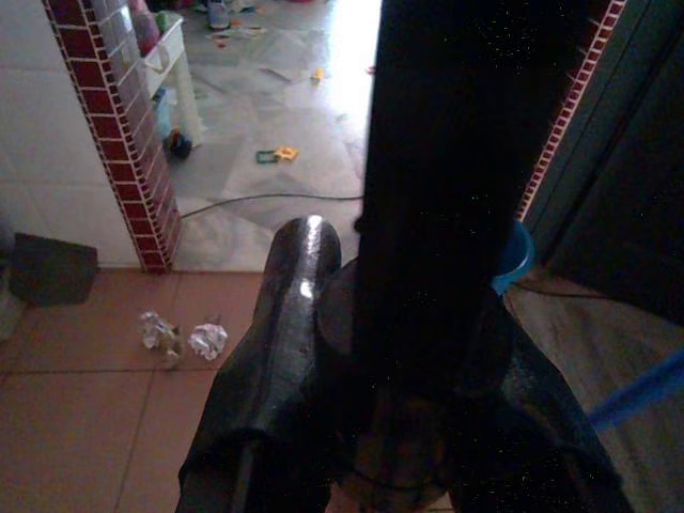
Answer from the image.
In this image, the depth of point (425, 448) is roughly 2.5 inches.
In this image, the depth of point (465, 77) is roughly 1.8 inches.
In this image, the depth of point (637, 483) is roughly 31.5 inches.
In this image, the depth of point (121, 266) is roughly 42.3 inches.
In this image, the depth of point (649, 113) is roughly 33.0 inches.
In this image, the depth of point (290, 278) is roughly 3.1 inches.
